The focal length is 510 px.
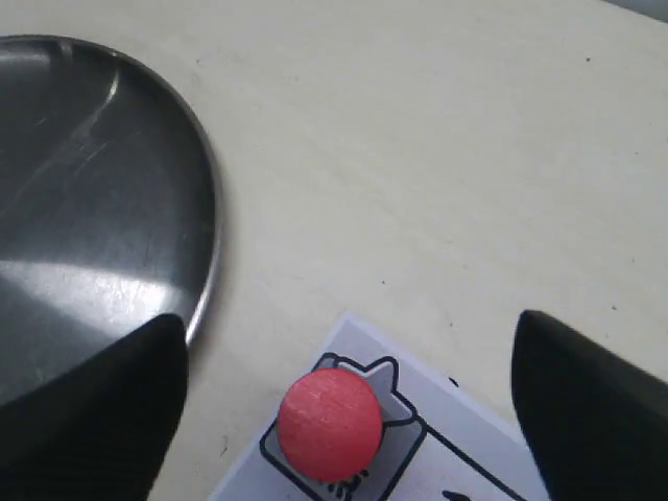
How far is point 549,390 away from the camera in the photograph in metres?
0.103

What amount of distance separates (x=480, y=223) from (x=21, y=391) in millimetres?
224

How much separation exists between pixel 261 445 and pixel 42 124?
0.212 metres

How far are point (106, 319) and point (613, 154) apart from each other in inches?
10.20

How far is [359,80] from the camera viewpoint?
29.2 centimetres

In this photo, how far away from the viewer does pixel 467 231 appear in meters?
0.250

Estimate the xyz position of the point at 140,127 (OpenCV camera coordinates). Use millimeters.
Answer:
(-105, -55, 283)

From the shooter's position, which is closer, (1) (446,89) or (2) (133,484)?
(2) (133,484)

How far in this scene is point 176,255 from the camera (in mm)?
251

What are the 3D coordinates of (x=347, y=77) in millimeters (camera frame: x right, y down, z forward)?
(8, -86, 294)

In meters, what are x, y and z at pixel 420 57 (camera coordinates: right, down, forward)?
(0.050, -0.098, 0.296)

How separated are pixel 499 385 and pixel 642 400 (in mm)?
147

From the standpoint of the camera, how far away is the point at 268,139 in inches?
11.02

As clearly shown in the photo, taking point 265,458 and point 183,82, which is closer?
point 265,458

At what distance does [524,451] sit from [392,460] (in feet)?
0.173

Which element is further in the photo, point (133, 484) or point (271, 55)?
point (271, 55)

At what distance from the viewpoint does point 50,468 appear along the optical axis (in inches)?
2.64

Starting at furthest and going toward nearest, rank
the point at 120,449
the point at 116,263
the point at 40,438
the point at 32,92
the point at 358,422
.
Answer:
the point at 32,92 → the point at 116,263 → the point at 358,422 → the point at 120,449 → the point at 40,438

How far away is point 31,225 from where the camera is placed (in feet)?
0.869

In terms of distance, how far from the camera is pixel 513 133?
0.271 m

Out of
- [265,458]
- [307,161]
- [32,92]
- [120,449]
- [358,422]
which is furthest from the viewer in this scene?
[32,92]

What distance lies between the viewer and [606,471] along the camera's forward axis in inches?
3.28

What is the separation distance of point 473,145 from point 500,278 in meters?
0.073
